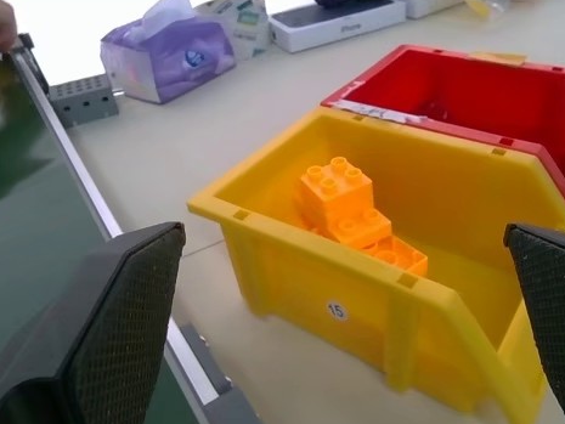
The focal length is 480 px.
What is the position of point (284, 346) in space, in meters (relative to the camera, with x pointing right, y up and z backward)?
(0.002, -0.072, -0.258)

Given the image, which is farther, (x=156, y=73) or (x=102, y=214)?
(x=156, y=73)

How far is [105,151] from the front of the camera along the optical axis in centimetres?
46.5

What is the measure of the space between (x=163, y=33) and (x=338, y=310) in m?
0.42

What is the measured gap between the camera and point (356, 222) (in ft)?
0.86

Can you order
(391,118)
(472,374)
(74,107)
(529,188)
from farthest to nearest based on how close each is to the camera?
(74,107) → (391,118) → (529,188) → (472,374)

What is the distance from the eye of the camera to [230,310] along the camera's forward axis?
284 millimetres

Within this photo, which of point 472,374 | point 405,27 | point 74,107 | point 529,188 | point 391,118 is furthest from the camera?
point 405,27

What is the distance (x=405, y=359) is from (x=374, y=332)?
0.060 ft

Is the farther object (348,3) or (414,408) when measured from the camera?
(348,3)

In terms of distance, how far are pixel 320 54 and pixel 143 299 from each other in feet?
1.83

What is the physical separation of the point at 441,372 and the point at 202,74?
1.440 ft

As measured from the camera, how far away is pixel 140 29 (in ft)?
1.74

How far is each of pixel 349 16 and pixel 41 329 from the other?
2.055 ft

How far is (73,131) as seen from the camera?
1.667 ft

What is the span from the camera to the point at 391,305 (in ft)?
0.64

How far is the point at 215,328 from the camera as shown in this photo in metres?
0.27

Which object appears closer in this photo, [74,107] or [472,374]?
[472,374]

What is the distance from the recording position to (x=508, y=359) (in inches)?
7.30

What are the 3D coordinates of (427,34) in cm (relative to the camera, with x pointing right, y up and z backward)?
(18.8, 23.1, -61.0)

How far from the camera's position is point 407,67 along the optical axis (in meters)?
0.37

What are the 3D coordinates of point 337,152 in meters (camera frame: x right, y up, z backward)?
(0.036, 0.039, -0.314)

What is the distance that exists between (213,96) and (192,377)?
40.9 cm
